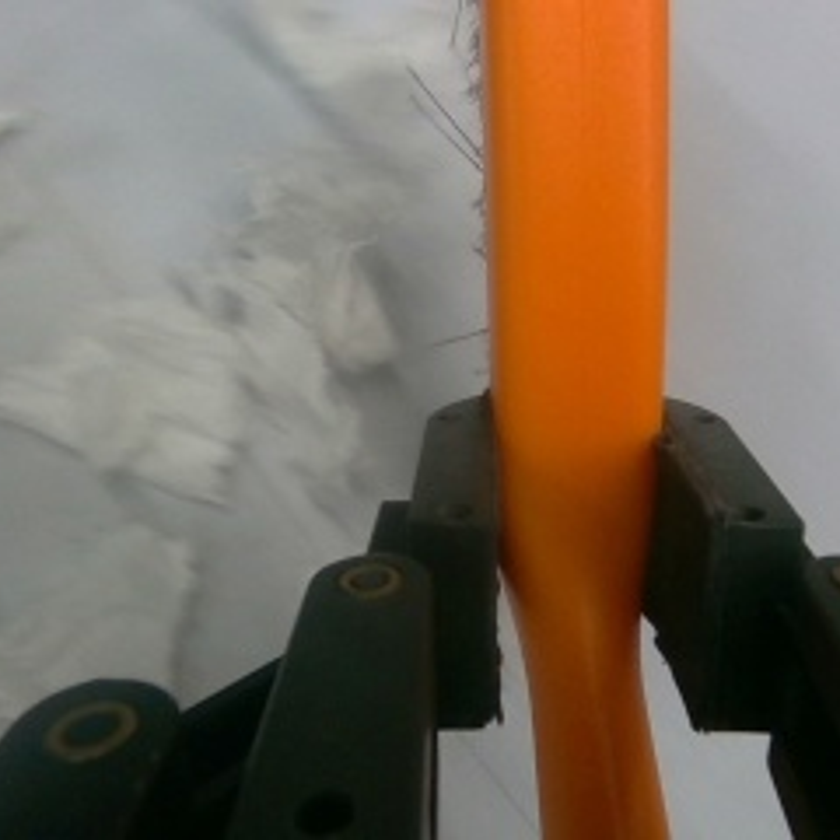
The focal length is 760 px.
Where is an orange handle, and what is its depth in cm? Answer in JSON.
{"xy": [572, 50], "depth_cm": 8.3}
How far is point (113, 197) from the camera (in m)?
0.207
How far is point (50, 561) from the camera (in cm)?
18.7
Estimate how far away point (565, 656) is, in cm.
9.6
